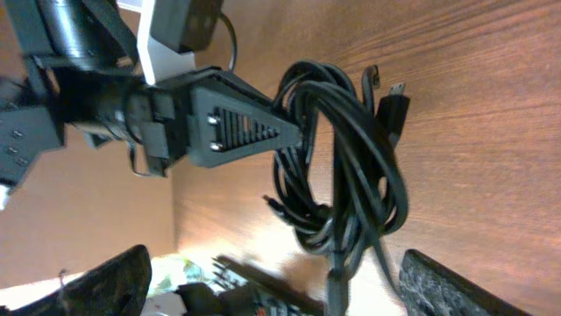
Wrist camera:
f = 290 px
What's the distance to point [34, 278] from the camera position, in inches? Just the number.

30

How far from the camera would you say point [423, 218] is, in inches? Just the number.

12

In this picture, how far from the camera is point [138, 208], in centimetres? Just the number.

91

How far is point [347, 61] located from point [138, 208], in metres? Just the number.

0.82

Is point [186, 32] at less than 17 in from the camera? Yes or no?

yes

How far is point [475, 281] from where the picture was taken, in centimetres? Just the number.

26

